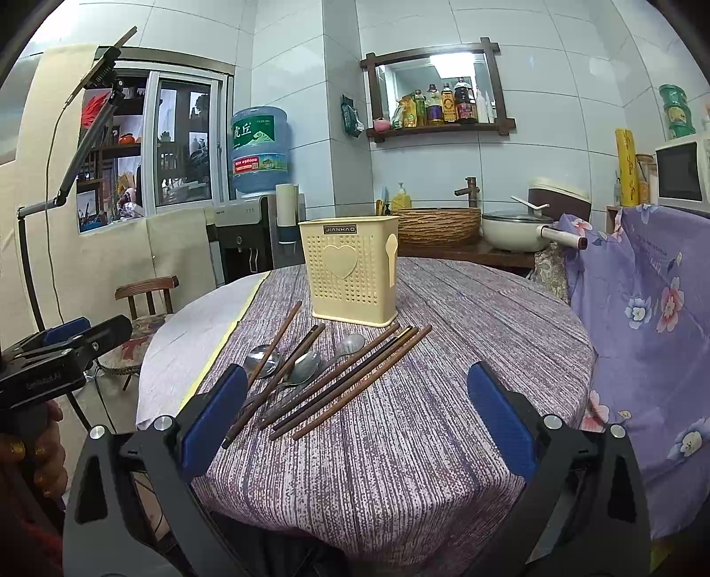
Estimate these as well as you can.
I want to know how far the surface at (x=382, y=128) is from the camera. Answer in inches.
47.7 inches
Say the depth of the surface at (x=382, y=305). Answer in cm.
38.4 centimetres
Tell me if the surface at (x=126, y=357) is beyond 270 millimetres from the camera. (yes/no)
yes
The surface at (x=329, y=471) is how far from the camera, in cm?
16.3 centimetres
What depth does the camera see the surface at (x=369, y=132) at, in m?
1.272 metres
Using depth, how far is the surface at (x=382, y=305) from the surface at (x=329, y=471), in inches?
9.9 inches
